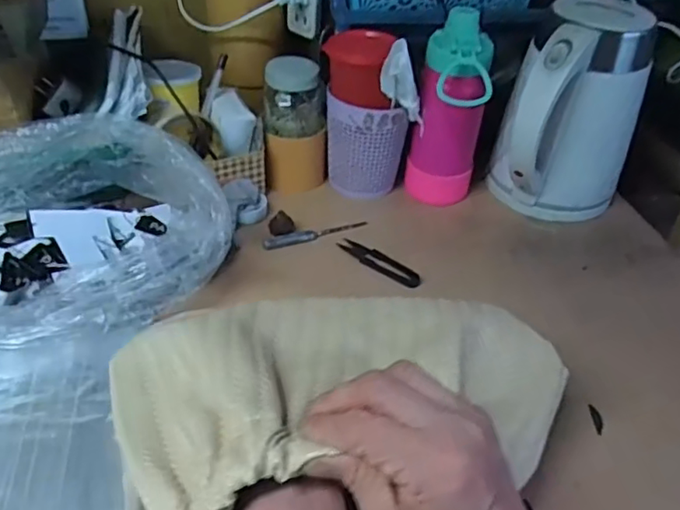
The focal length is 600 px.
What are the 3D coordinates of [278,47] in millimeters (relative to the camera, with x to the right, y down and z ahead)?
(-75, -256, 744)

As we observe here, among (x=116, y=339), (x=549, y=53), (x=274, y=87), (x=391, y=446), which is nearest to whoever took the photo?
(x=391, y=446)

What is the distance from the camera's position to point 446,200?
721 mm

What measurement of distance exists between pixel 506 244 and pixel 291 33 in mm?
362

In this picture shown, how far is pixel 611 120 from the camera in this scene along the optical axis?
2.113ft

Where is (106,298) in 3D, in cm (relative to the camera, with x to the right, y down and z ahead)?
(-20.0, 3.7, 51.5)

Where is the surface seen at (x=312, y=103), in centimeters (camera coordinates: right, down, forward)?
(-3.1, -16.8, 66.6)

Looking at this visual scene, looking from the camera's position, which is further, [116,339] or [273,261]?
[273,261]

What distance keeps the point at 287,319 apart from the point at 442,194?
0.335 meters

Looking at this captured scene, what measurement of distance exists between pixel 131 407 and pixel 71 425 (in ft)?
0.261

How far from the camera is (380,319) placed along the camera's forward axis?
442mm

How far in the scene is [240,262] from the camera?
620 mm

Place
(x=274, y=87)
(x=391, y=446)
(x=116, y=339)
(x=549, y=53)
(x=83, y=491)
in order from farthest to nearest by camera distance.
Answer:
(x=274, y=87) > (x=549, y=53) > (x=116, y=339) > (x=83, y=491) > (x=391, y=446)

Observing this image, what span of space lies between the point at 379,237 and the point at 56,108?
15.41 inches

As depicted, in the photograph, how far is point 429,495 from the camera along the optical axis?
0.254 meters

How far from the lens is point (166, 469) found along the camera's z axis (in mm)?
352

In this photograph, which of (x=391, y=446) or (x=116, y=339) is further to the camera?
(x=116, y=339)

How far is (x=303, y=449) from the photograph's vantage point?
28.5 cm

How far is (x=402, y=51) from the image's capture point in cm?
58.9

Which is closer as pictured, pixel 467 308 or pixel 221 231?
pixel 467 308

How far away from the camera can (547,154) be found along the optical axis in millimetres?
648

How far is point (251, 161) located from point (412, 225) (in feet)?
0.640
